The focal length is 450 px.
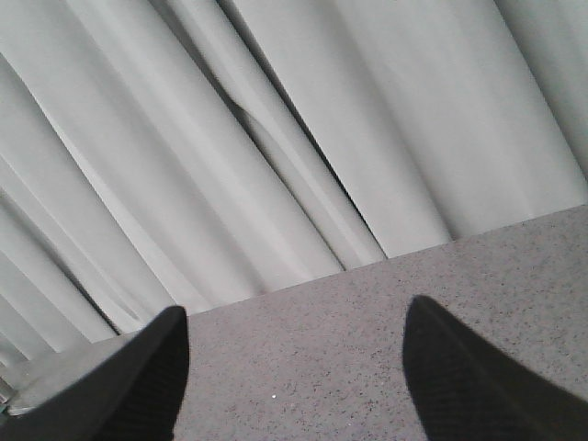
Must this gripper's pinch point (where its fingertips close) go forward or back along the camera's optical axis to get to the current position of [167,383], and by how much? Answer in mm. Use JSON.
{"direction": "back", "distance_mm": 23}

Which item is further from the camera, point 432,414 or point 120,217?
point 120,217

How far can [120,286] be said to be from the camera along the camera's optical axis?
897 millimetres

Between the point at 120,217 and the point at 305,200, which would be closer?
the point at 305,200

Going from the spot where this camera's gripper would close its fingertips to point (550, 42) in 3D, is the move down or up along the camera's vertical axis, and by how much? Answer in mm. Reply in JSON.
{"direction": "up", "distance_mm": 204}

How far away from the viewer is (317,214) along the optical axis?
680mm

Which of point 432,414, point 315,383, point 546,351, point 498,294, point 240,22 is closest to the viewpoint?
point 432,414

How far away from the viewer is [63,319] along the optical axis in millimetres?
1072

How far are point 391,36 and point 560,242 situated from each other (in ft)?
0.977

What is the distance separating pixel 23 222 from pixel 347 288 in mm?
732

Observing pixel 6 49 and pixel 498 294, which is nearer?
pixel 498 294

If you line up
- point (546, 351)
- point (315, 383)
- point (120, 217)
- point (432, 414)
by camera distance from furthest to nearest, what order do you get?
point (120, 217), point (315, 383), point (546, 351), point (432, 414)

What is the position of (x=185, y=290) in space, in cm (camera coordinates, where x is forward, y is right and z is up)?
(86.5, -21.6, -15.3)

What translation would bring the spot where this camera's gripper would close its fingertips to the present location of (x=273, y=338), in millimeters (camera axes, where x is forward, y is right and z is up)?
(535, -36, -153)

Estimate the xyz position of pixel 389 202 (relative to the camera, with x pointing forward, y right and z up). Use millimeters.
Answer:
(611, 124, 12)

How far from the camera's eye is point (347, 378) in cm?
49.6

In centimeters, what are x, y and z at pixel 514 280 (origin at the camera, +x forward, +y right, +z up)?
(48.1, 23.1, -7.4)

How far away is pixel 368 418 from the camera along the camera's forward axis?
1.419 ft

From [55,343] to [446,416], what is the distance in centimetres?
126.4

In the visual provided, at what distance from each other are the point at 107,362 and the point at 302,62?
512mm

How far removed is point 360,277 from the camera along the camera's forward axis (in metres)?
0.663

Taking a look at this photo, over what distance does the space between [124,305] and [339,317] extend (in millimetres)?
563

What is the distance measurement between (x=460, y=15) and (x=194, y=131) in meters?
0.389

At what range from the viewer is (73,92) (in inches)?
27.64

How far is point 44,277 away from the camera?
3.289 feet

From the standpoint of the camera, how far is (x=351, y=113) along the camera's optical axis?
566 mm

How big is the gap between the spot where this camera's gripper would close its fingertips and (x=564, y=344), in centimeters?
35.7
